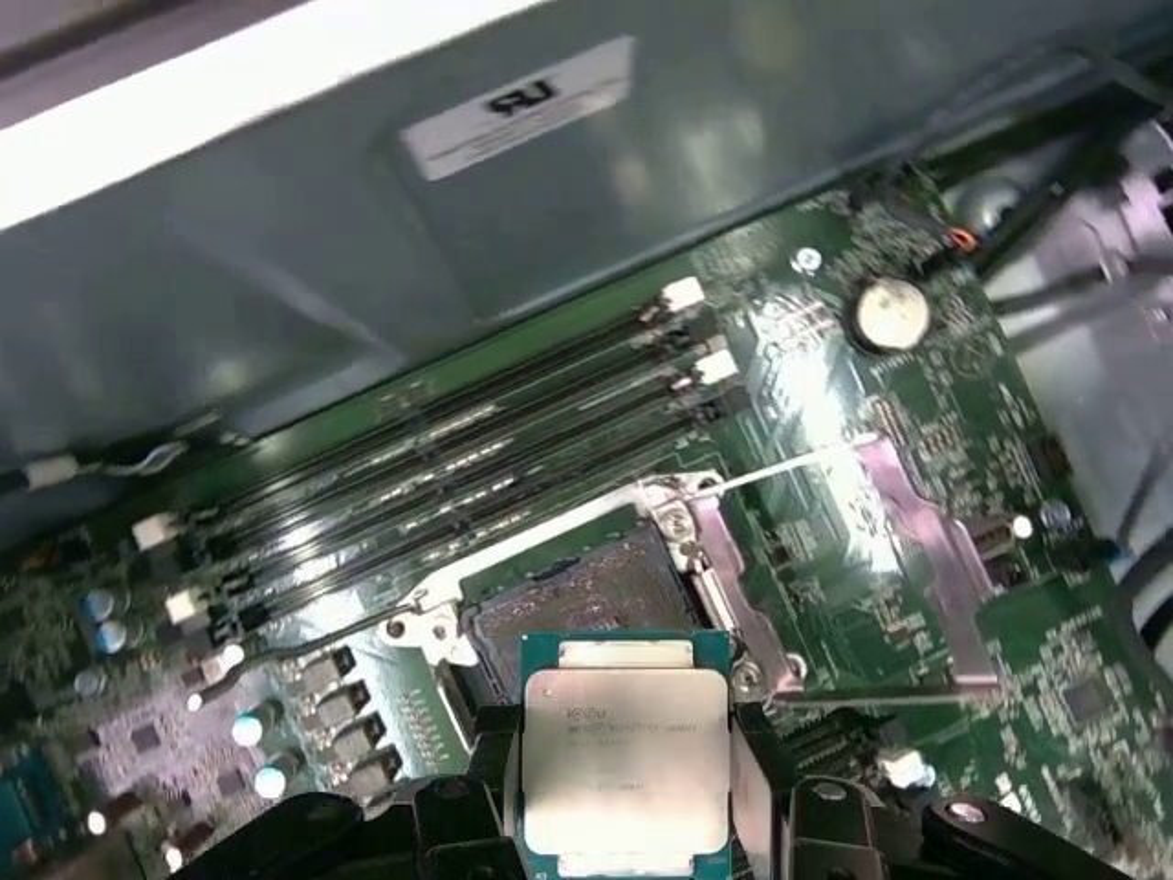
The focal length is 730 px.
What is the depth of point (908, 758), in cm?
18.4
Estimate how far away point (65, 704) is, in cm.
19.7
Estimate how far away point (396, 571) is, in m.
0.200
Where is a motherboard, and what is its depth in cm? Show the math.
Location: (779, 440)
Edges: (52, 536), (1092, 533)
Size in the image = √((1092 − 52)² + (536 − 533)²) = 1040 px
True size ≈ 29.1 cm
Depth = focal length × true size / size in the image = 730 × 29.1 / 1040 = 20.4 cm
